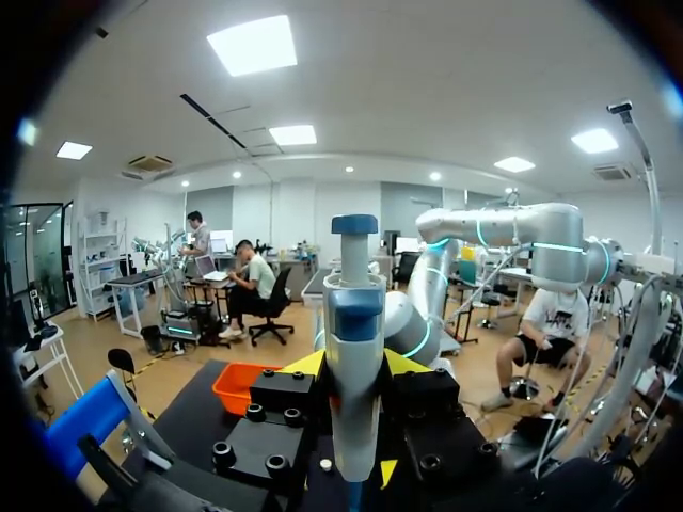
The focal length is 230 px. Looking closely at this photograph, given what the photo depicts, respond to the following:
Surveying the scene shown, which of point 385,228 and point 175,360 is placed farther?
point 385,228

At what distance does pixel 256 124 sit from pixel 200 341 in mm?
2731

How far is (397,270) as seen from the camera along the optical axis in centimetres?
457.0

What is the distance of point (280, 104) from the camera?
1.856 meters

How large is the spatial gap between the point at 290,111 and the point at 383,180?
3.451m

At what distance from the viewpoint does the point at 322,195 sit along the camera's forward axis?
5135mm

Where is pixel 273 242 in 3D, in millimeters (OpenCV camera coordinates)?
(-1914, -593, 5238)

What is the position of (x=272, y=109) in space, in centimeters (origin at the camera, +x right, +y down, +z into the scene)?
(-88.4, -174.1, 193.9)

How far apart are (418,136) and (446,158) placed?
1056 millimetres

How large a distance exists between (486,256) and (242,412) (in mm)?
4402

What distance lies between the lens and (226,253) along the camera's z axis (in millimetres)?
4855

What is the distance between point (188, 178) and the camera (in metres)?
3.599

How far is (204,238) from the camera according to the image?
9.091 ft

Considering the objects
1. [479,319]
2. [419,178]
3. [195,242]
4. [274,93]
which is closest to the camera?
[274,93]

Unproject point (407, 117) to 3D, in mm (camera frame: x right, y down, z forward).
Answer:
(646, -1785, 2228)

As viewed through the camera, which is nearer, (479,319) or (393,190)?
(479,319)

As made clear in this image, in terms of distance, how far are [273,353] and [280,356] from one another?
108mm

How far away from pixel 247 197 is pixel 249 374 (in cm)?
543.7

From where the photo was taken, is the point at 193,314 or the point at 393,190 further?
the point at 393,190

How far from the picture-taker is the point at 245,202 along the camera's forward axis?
5051 millimetres

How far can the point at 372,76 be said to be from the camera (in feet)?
4.775

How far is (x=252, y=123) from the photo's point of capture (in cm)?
218.2

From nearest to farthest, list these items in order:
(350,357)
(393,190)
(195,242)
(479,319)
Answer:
(350,357) < (195,242) < (479,319) < (393,190)
